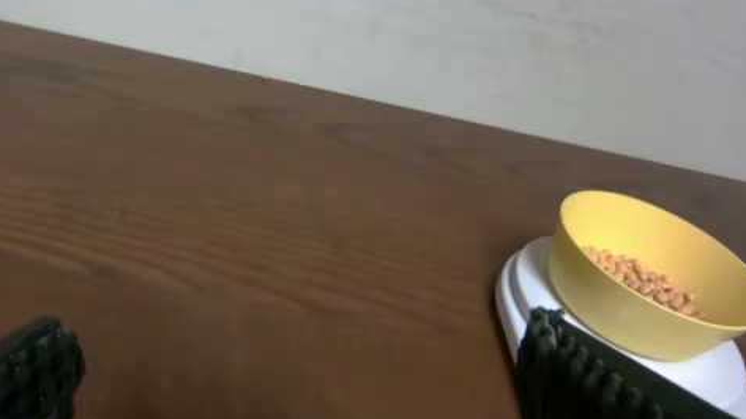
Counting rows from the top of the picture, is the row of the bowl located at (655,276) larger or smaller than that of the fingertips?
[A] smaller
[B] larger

A

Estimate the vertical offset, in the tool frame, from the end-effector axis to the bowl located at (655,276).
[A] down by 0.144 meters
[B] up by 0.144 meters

A

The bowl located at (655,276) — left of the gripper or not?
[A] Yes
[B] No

B

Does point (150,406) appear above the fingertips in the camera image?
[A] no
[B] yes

A

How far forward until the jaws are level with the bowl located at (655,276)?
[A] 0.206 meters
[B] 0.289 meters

A

